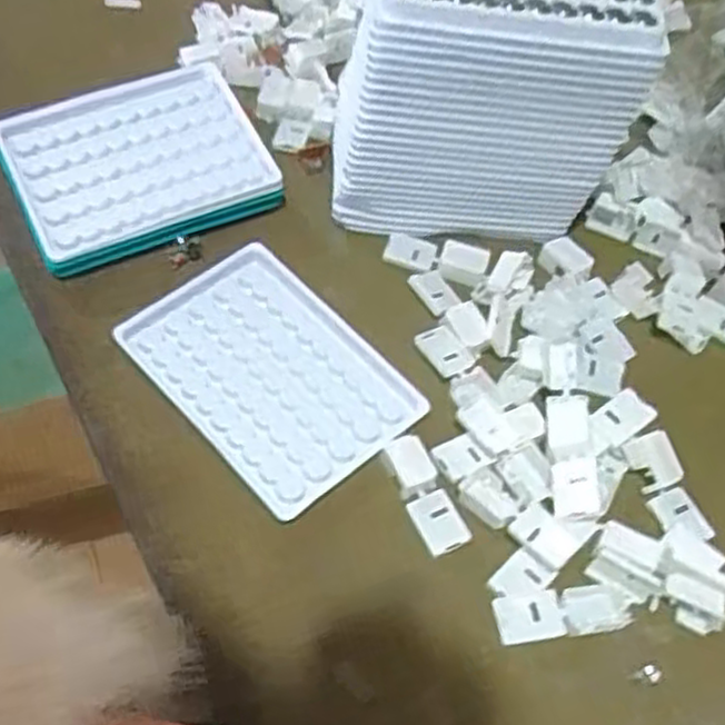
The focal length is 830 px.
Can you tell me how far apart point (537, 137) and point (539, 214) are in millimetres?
48

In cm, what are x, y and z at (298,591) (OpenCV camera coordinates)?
(-2.7, 9.7, 34.4)

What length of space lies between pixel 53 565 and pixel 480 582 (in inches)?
7.02

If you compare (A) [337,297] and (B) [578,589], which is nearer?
(B) [578,589]

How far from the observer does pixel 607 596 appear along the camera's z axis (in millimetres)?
357

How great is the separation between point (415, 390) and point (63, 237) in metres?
0.191

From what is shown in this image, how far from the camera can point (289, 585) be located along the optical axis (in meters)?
0.345

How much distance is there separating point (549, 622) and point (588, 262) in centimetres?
19.7

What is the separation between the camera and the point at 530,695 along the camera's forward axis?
333 mm

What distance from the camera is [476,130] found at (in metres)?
0.423

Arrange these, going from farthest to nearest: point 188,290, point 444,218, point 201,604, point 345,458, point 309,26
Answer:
point 309,26, point 444,218, point 188,290, point 345,458, point 201,604

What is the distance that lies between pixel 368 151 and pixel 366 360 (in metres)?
0.107

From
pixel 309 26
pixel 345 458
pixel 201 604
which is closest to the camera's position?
pixel 201 604

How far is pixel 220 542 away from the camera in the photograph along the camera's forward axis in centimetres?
35.1

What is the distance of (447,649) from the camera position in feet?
1.103

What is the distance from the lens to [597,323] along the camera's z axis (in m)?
0.443

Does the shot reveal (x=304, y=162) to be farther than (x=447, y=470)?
Yes

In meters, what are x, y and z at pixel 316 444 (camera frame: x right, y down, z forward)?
(-0.022, 0.038, 0.380)

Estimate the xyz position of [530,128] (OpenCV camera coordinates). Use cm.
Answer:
(8.1, -11.3, 42.1)

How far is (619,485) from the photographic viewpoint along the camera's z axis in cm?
39.1

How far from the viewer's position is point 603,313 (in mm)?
450

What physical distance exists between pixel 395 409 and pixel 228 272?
0.369ft

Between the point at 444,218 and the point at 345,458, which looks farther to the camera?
the point at 444,218
